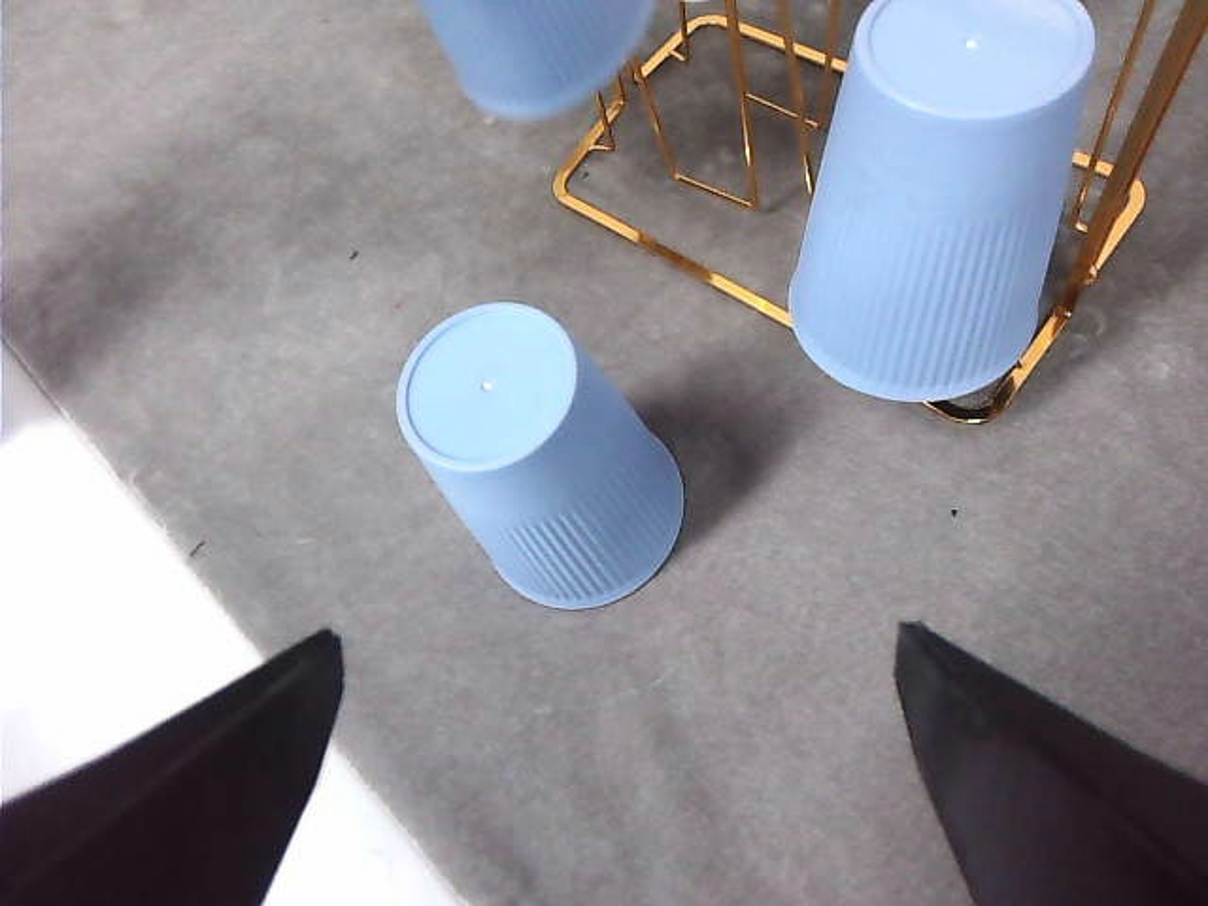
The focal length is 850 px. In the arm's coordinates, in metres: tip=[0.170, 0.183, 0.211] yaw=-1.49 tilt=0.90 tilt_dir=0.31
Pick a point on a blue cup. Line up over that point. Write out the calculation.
Blue cup: at (916, 287)
Where the gripper would land: (771, 800)
Gap right in the picture ≈ 0.062 m
Gap up in the picture ≈ 0.125 m
Picture right, in the arm's axes = (cos(yaw), sin(yaw)) = (cos(-1.49), sin(-1.49)) = (0.081, -0.997)
Picture up, in the arm's axes = (-sin(yaw), cos(yaw)) = (0.997, 0.081)
Move = gap right × picture right + gap up × picture up = 0.062 × (0.081, -0.997) + 0.125 × (0.997, 0.081) = (0.130, -0.052) m
Goal = tip + move = (0.170, 0.183) + (0.130, -0.052) = (0.300, 0.131) m
Distance to move = √(0.130² + (-0.052)²) = 0.140 m
Lined up before the move (within 0.02 m)? 0.140 ≥ 0.02, so no
